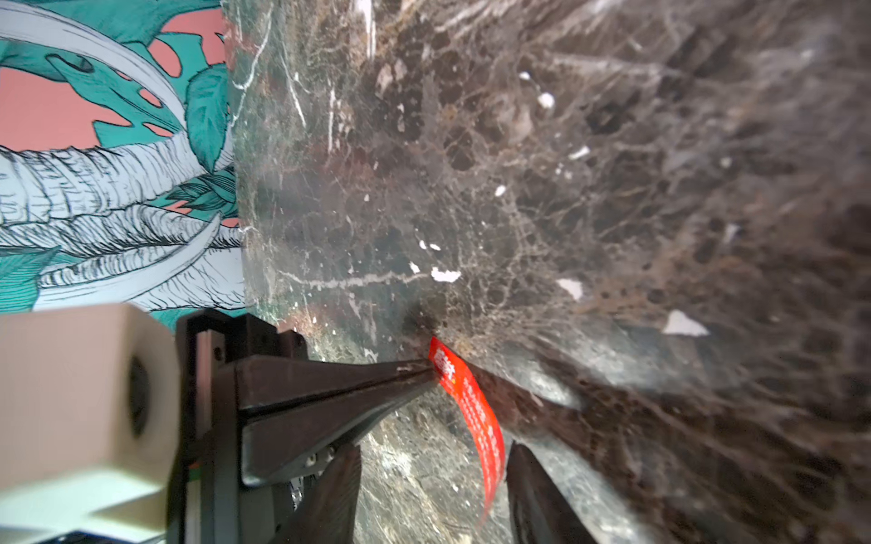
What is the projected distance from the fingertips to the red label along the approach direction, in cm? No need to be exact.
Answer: 4cm
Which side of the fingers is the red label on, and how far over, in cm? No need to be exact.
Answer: right by 1cm
